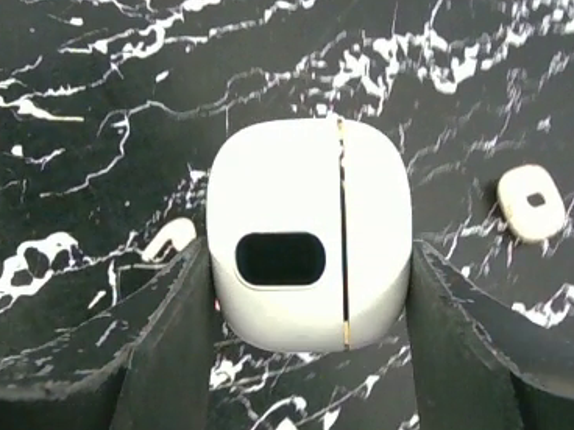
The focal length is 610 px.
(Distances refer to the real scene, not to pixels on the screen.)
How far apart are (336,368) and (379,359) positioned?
1.17 inches

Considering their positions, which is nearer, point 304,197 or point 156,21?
point 304,197

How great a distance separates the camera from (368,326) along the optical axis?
0.13 meters

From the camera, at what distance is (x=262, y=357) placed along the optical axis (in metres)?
0.35

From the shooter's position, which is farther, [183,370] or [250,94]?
[250,94]

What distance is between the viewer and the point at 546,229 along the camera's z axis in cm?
42.7

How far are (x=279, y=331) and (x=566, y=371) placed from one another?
7.5 centimetres

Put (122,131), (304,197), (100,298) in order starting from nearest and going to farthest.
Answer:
1. (304,197)
2. (100,298)
3. (122,131)

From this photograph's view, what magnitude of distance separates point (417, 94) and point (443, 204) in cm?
8.7

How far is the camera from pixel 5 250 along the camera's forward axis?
31.7cm

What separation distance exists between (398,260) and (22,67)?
293 mm

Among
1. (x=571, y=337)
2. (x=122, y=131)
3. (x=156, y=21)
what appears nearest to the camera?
(x=122, y=131)

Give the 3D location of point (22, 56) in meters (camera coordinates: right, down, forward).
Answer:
(-0.150, -0.090, 0.349)

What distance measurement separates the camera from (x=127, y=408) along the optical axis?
0.08m

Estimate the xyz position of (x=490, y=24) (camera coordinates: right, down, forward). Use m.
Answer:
(0.174, -0.163, 0.502)

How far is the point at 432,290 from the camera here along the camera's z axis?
10.9 cm

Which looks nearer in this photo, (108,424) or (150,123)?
(108,424)

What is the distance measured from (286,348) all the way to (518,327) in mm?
62

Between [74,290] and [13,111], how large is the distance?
10.5cm

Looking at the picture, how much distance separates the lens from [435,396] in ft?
0.35

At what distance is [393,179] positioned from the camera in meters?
0.13

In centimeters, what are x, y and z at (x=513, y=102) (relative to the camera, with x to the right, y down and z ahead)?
(18.5, -9.2, 48.4)

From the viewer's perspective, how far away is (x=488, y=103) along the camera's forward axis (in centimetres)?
47.2
